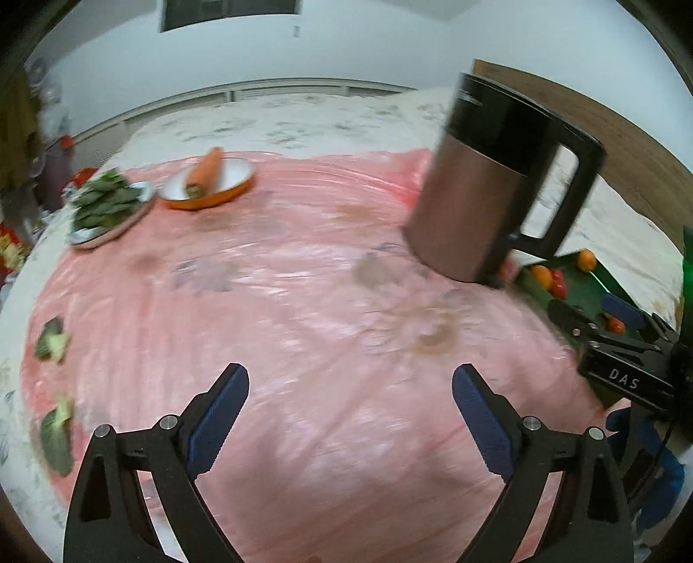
Now determine: the copper-and-black kettle at x=481, y=182 or the shallow green cardboard tray at x=576, y=277, which is farther from the camera?
shallow green cardboard tray
Depth comparison between pixel x=380, y=86 and pixel x=321, y=443: which is farther?
pixel x=380, y=86
What's the camera's distance to the pink plastic sheet at x=269, y=303 in mm? Digits only.
237
Pixel x=543, y=308 or pixel x=265, y=448, farther from camera?
pixel x=543, y=308
